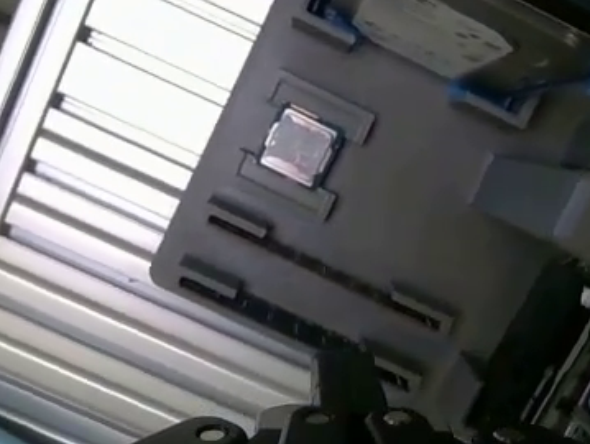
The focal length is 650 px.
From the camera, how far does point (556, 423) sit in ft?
1.254

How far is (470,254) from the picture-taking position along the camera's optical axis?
0.359 meters

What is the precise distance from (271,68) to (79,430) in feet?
0.779

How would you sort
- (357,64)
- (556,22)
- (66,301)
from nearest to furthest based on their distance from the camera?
(556,22) < (357,64) < (66,301)

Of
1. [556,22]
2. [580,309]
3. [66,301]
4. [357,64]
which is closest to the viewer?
[556,22]

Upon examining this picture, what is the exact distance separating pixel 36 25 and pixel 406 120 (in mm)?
206

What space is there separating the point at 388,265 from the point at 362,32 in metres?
0.126

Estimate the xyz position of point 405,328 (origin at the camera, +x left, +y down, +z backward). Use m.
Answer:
(-0.061, 0.059, -0.365)

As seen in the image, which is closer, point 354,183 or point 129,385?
point 354,183

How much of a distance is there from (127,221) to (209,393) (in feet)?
0.364

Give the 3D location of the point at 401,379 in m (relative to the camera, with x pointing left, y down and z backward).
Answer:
(-0.057, 0.084, -0.352)

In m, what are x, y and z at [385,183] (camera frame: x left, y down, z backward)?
(-0.049, -0.021, -0.353)

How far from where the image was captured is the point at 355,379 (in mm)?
149

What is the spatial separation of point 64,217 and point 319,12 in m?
0.181

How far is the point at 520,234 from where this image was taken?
0.358m

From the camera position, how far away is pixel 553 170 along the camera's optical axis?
25.3cm

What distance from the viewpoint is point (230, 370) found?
0.380m

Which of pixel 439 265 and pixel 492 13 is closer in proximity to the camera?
pixel 492 13

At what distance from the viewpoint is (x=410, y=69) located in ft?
1.126

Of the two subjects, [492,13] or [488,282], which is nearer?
[492,13]

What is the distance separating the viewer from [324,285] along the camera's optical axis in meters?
0.361

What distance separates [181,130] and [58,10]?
0.094 m

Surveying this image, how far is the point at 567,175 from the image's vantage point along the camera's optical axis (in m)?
0.235
